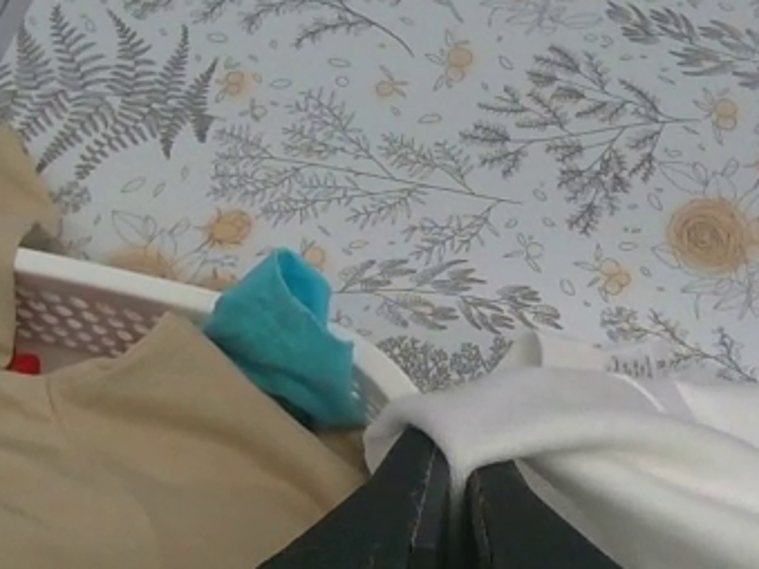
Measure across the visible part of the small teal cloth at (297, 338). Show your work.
Real size ≈ 6.4 cm
Edges: (241, 282), (359, 401)
Size in pixels = √((359 - 241)² + (401 - 282)²) = 168 px
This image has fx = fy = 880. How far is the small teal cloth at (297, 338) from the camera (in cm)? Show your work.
Depth = focal length × real size / size in pixels = 880 × 6.4 / 168 = 33.5 cm
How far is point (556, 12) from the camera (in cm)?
46.3
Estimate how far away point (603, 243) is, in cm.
42.6
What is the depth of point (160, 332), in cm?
28.8
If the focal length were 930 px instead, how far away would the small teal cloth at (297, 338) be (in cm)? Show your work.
Depth = focal length × real size / size in pixels = 930 × 6.4 / 168 = 35.4 cm
